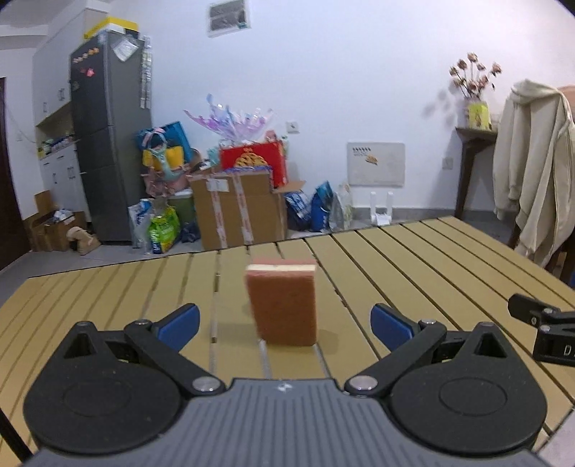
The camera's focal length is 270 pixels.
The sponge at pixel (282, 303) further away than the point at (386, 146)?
No.
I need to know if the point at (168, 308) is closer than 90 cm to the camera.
Yes.
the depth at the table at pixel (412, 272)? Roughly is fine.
40 cm.
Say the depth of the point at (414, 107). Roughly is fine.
164 cm.
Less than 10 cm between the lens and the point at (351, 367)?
No.
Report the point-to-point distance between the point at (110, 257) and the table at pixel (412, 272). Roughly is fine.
212 cm.
